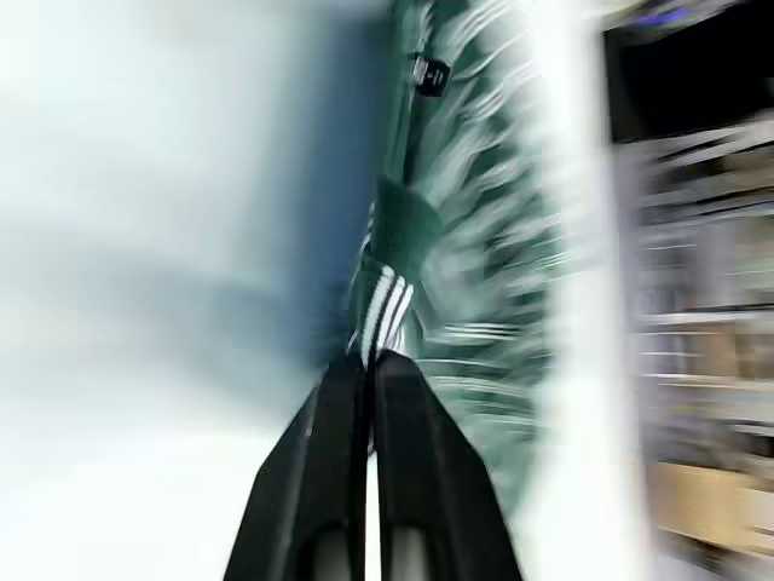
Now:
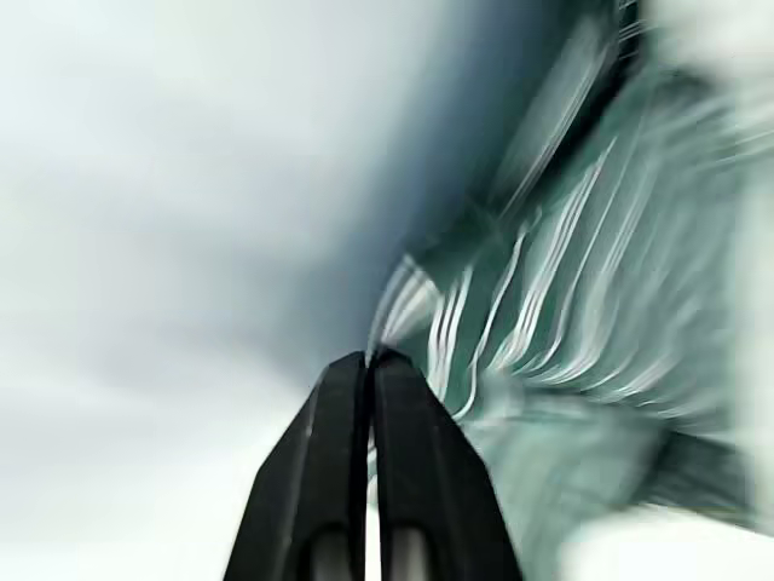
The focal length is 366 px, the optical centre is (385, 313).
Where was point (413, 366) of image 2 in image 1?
on the gripper
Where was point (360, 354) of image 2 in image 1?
on the gripper
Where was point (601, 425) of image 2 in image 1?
hidden
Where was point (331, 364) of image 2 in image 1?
on the gripper
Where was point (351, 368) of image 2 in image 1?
on the gripper
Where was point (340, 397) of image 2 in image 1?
on the gripper
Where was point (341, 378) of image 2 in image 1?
on the gripper
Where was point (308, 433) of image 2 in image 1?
on the gripper
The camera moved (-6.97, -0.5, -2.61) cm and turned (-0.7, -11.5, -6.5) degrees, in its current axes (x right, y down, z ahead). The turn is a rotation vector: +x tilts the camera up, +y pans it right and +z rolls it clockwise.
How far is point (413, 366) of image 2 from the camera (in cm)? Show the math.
Same point in image 1: it moves with the camera, so can't triangulate
Estimated depth ≈ 8.3 cm
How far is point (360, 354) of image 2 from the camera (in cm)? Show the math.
Same point in image 1: it moves with the camera, so can't triangulate
Estimated depth ≈ 8.6 cm
